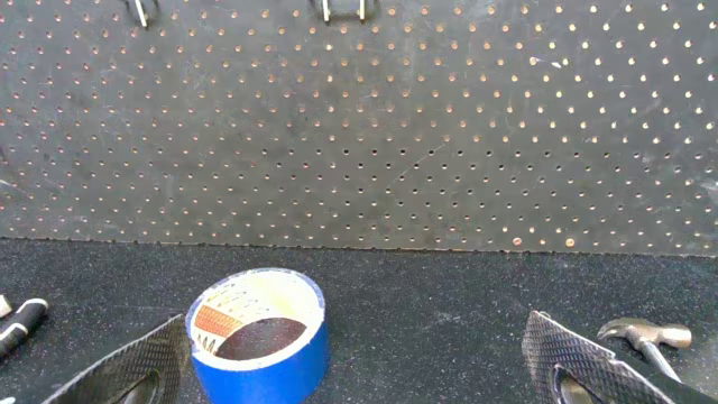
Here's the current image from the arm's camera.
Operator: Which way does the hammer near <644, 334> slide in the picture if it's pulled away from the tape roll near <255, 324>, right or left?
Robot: right
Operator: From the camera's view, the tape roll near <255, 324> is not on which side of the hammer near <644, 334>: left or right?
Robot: right
